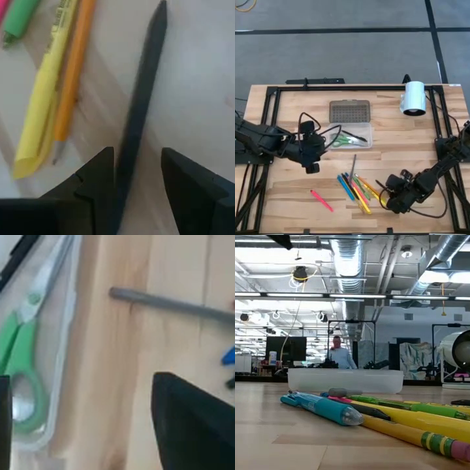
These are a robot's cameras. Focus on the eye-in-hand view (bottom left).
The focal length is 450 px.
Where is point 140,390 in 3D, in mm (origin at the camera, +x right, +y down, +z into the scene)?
(15, 28, 348)

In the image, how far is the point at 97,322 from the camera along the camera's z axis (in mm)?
364

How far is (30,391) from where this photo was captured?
0.348 meters

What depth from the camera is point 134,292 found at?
0.363 m

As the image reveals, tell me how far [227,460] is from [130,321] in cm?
28.9

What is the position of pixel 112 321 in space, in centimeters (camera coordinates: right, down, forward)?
(-0.5, -2.5, 36.3)

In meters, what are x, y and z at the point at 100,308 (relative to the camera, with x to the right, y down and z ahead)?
(-0.015, -0.036, 0.367)

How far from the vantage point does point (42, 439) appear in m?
0.314

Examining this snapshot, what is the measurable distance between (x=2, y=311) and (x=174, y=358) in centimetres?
14.6

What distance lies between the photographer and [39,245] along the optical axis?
0.382 metres

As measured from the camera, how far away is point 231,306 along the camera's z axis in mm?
358

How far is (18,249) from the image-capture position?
37.2 cm

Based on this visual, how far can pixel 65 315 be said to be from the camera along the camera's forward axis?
0.348 meters

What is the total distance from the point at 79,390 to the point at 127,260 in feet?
0.378

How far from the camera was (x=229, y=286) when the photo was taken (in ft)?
1.187

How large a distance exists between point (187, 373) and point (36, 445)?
4.84 inches
